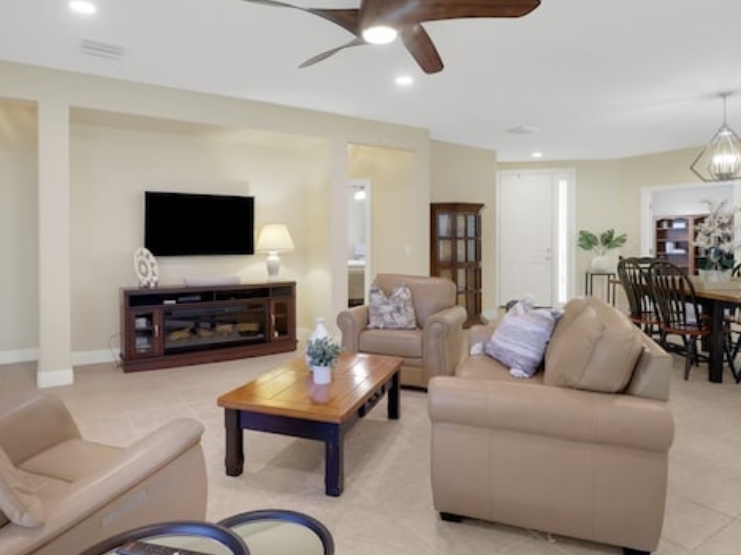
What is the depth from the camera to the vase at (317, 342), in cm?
274.2
